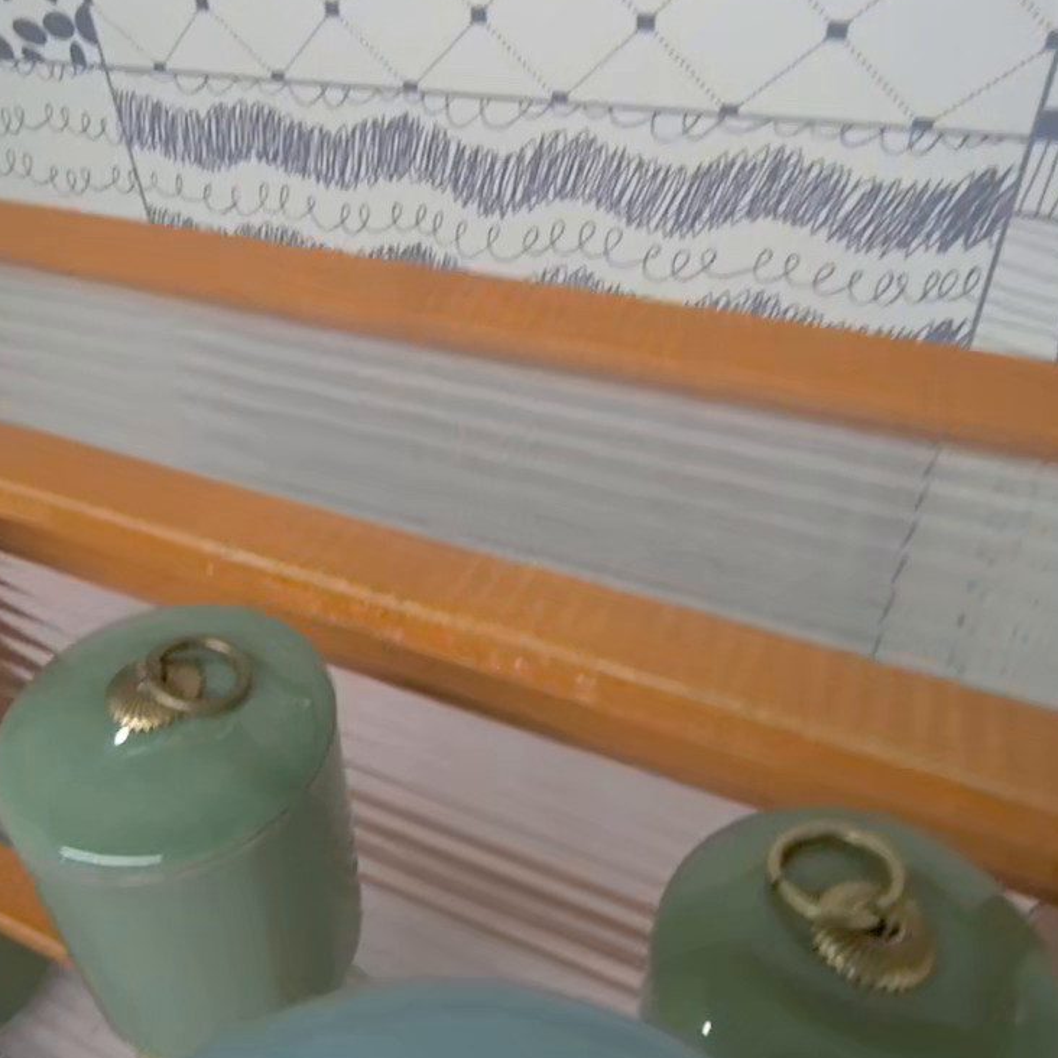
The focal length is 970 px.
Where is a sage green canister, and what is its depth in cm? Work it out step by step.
Location: (166, 769)
Edge pixels: (37, 889), (339, 755)
Size in pixels = √((339 − 37)² + (889 − 755)²) = 330 px
Real size ≈ 7.0 cm
Distance = focal length × real size / size in pixels = 970 × 7.0 / 330 = 20.6 cm
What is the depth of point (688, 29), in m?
0.359
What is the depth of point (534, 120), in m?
0.406
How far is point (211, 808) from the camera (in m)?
0.207
